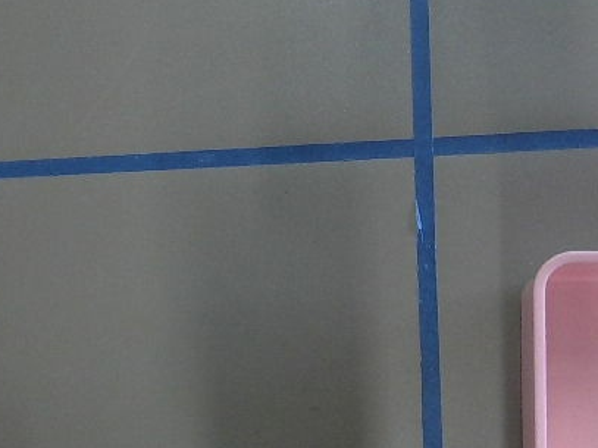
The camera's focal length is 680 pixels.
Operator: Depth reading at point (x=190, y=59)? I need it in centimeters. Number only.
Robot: 39.0
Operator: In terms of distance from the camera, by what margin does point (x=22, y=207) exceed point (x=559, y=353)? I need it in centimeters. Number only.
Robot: 6.3
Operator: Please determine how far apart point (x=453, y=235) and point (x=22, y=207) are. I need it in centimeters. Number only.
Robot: 24.7
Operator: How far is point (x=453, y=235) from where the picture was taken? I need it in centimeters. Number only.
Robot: 35.6
